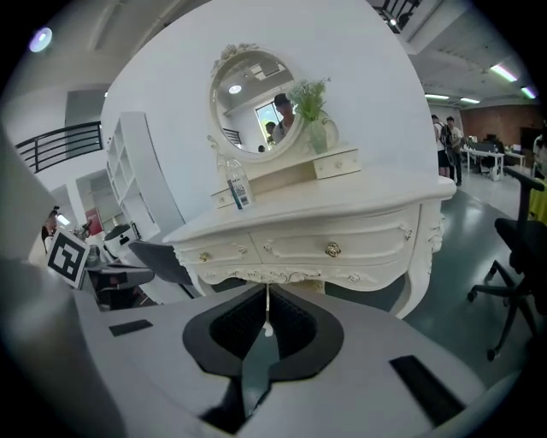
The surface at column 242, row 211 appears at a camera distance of 36.5 cm.
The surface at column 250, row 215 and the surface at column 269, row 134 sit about 47.7 cm from each other.
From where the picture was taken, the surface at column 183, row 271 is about 59.7 cm away.
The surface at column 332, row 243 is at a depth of 24.3 cm.
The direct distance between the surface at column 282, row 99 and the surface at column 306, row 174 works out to 38.0 cm.
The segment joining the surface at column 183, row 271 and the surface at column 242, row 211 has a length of 55.7 cm.
